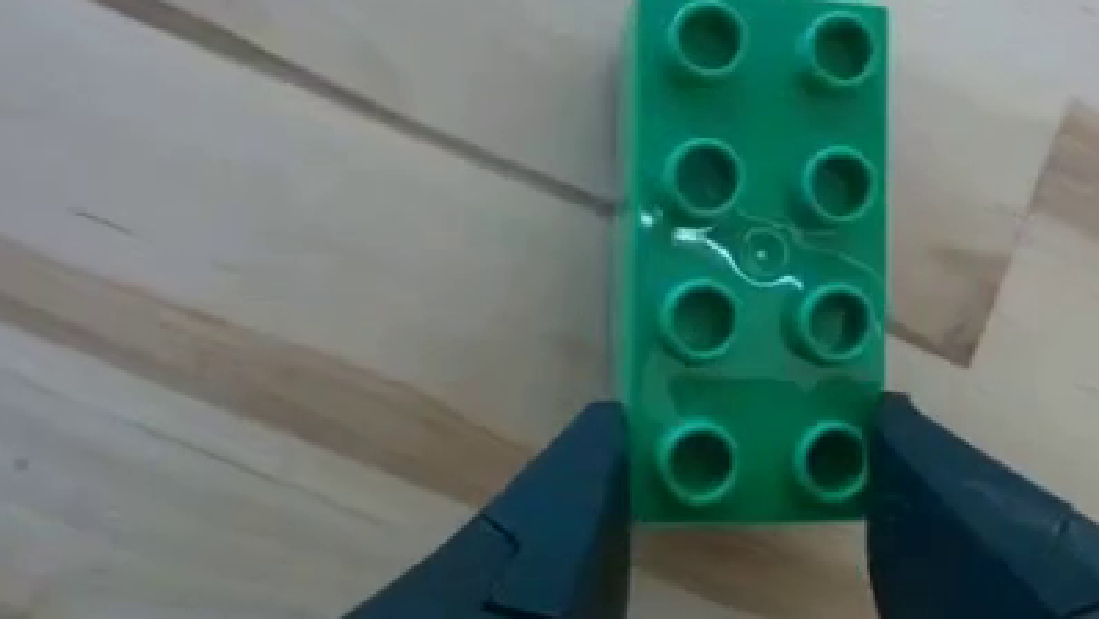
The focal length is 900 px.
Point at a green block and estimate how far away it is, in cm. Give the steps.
Location: (755, 70)
Edge pixels: (617, 254), (884, 254)
Size in the image = 884 − 617 = 267 px
Physical size ≈ 3.1 cm
Distance from the camera = focal length × physical size ÷ size in the image = 900 × 3.1 ÷ 267 = 10.4 cm
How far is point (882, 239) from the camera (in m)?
0.107
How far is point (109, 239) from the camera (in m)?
0.118
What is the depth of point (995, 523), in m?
0.074
